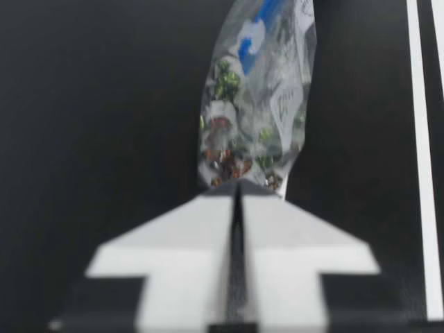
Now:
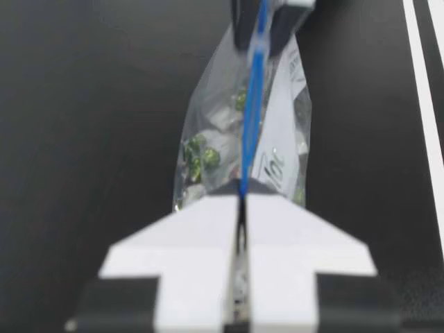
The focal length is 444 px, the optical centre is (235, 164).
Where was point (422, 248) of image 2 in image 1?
[402, 171]
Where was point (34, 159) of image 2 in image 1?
[76, 76]
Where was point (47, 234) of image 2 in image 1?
[89, 135]
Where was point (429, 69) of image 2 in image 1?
[422, 31]
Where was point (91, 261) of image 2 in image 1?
[127, 159]
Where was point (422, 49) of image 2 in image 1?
[417, 14]
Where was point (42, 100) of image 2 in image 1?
[81, 29]
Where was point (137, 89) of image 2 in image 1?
[165, 26]
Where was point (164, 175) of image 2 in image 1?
[188, 98]
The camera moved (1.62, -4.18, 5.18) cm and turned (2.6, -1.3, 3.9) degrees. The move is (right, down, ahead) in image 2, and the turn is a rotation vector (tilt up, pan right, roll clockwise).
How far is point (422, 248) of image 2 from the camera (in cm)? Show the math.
In image 1: (402, 171)
Lens distortion: small
With the camera's turn undone = (402, 171) rotated by (-2.6, 1.3, -3.9) degrees = (415, 179)
Disparity in y = 179 - 248 = -69 px
Pixels from centre = 179 - 164 = 15 px
Depth = (focal length * move down - pixels from centre * move ahead) / disparity = (444 * (-4.18) - 15 * 5.18) / (-69) = (-1855.92 - 77.7) / (-69) = -1933.62 / (-69) = 28.0 cm
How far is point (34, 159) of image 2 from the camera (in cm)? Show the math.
In image 1: (76, 76)
Lens distortion: small
With the camera's turn undone = (76, 76) rotated by (-2.6, 1.3, -3.9) degrees = (84, 108)
Disparity in y = 108 - 159 = -51 px
Pixels from centre = 108 - 164 = -56 px
Depth = (focal length * move down - pixels from centre * move ahead) / disparity = (444 * (-4.18) - (-56) * 5.18) / (-51) = (-1855.92 - (-290.08)) / (-51) = -1565.84 / (-51) = 30.7 cm
